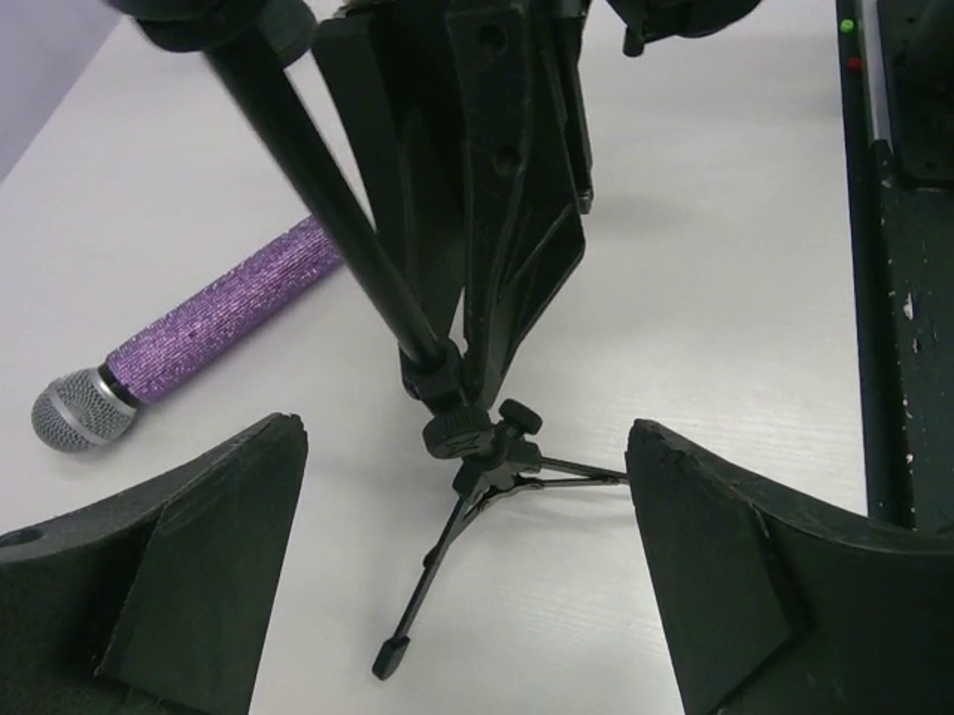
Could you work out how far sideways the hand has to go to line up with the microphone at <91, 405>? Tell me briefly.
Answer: About 9.0 inches left.
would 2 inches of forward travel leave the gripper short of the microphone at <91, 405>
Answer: yes
